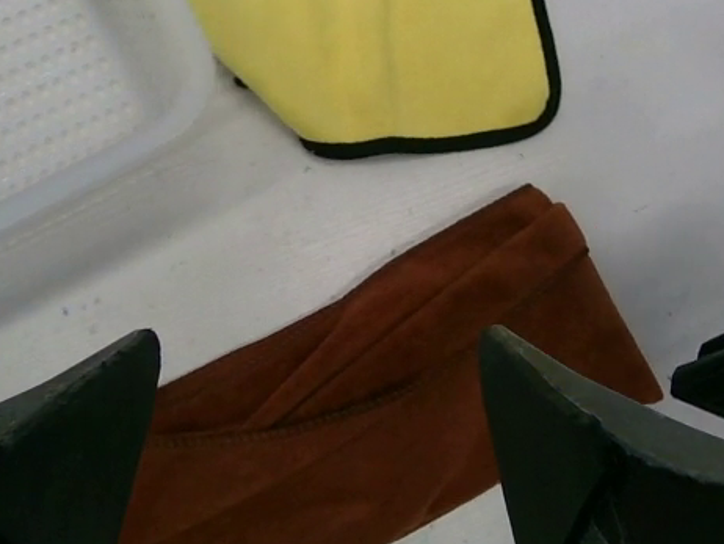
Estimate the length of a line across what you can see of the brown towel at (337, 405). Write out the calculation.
True span ≈ 12.7 cm
Opposite edges: (295, 325), (406, 532)
Span in pixels = √((406 - 295)² + (532 - 325)²) = 235 px
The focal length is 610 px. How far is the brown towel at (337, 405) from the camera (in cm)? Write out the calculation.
Depth = focal length × true span / span in pixels = 610 × 12.7 / 235 = 33.0 cm
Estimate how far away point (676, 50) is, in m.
0.40
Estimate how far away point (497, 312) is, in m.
0.35
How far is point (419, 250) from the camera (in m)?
0.35
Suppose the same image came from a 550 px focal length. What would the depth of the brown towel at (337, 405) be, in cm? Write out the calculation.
Depth = focal length × true span / span in pixels = 550 × 12.7 / 235 = 29.7 cm
